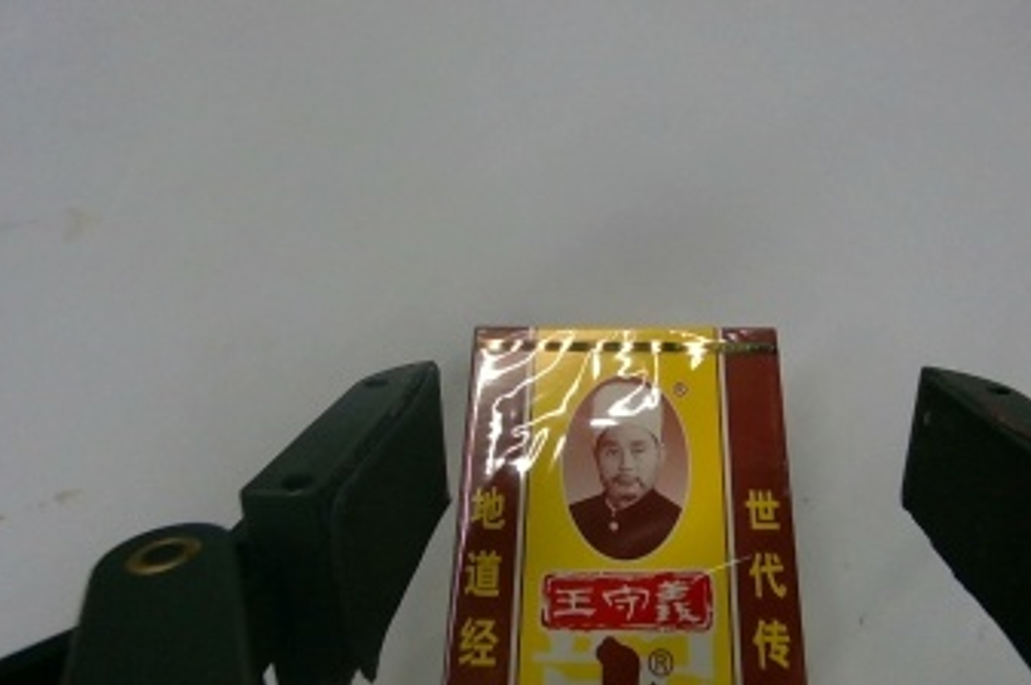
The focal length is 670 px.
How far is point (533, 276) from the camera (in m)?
0.159
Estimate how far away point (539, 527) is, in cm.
11.4
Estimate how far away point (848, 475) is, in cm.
14.2
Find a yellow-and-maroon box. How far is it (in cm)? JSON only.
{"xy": [628, 610], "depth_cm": 10.9}
